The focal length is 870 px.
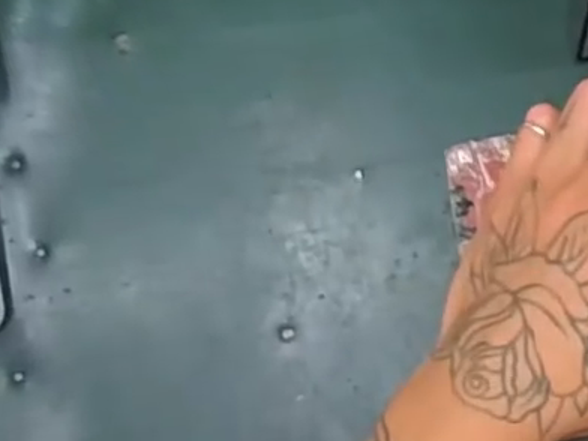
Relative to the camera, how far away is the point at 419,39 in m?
0.417

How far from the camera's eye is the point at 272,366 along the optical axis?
0.418 metres

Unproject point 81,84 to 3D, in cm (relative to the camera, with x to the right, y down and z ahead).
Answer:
(-9.9, -6.5, 45.5)

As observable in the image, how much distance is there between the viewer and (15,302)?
44.4 cm

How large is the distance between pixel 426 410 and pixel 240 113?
185mm

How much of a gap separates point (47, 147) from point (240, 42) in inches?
4.24

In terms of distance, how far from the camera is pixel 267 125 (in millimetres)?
432

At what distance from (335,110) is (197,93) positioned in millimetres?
69

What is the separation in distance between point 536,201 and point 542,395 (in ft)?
0.235

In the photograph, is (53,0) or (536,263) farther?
(53,0)

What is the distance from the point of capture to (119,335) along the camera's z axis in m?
0.435

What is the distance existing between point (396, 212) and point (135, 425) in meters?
0.159

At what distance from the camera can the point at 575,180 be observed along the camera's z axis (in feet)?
1.008

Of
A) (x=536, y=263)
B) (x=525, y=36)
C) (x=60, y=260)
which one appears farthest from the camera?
(x=60, y=260)

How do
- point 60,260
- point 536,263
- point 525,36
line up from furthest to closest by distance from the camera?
point 60,260
point 525,36
point 536,263

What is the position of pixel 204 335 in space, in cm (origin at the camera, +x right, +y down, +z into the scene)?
(-3.9, 5.5, 42.6)

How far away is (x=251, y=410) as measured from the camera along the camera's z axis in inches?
16.46

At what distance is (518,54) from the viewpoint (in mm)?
405

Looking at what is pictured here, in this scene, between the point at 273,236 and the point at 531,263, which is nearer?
the point at 531,263

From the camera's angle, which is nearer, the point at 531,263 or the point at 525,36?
the point at 531,263

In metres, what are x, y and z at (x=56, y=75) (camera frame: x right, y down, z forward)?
(-0.111, -0.070, 0.458)

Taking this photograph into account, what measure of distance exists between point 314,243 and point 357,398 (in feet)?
0.249

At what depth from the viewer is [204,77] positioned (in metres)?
0.443
